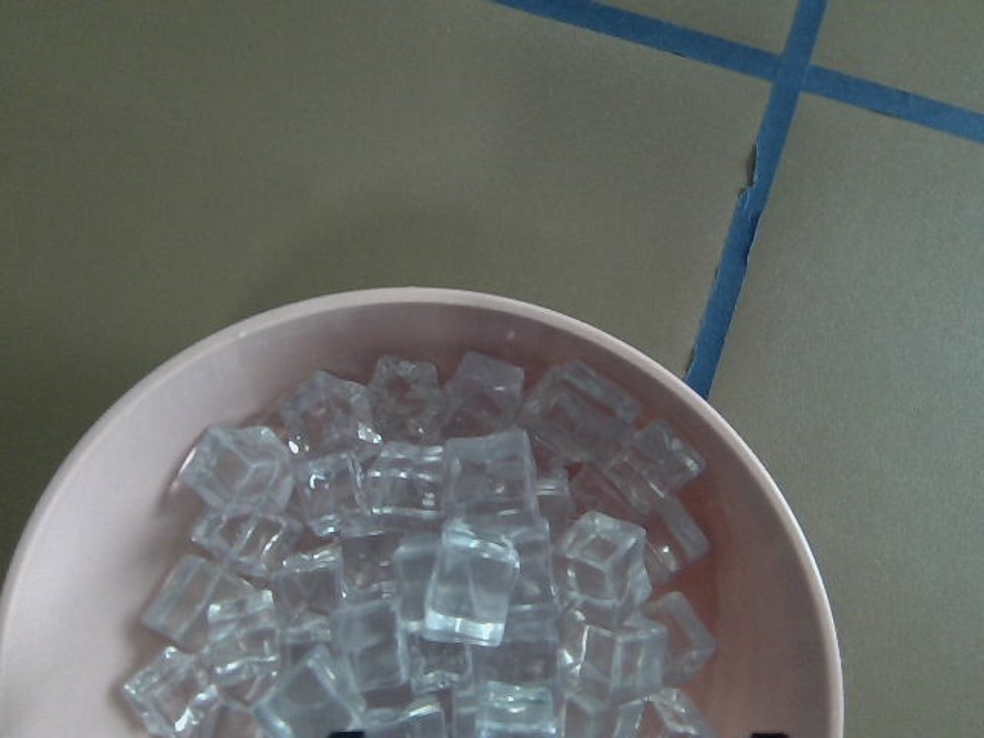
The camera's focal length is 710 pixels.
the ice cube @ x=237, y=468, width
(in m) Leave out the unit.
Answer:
0.030
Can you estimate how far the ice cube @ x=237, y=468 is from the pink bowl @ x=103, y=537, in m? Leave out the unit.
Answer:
0.038
